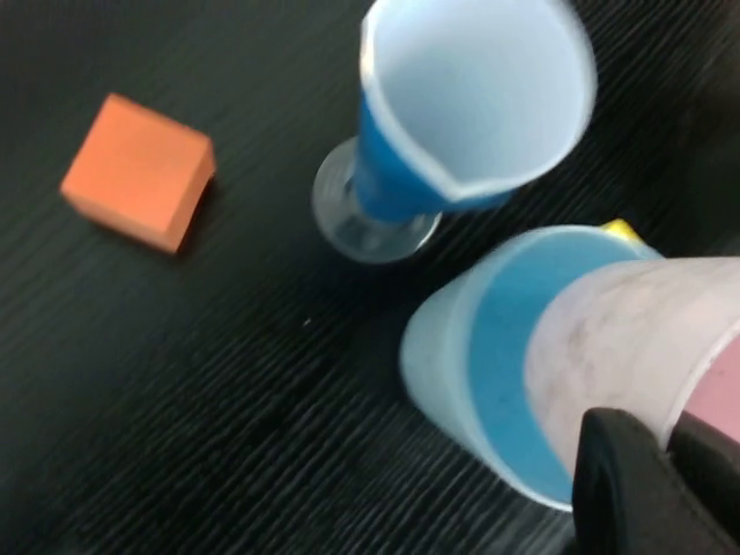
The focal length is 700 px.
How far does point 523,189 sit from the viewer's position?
329 millimetres

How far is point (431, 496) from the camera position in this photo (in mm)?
290

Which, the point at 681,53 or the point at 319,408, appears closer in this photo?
the point at 319,408

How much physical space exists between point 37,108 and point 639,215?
0.272 meters

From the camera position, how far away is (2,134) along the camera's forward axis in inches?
11.48

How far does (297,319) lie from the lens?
29.6 centimetres

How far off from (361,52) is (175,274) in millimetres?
133

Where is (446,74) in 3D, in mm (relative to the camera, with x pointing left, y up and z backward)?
(-21, 59, -199)

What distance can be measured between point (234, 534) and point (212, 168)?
0.231 metres

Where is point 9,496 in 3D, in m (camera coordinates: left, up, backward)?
(0.135, -0.079, -0.264)

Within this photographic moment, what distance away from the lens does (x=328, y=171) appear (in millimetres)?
308

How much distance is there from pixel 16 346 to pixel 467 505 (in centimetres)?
19.1

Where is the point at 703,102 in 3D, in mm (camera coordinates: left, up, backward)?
(-165, 91, -355)

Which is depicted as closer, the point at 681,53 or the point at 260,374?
the point at 260,374

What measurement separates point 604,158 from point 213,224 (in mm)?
186

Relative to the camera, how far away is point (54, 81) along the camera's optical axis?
0.983 feet

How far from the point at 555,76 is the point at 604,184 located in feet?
0.535

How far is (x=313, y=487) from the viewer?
87mm

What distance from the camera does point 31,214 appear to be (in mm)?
287

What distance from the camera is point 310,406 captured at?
0.950 feet
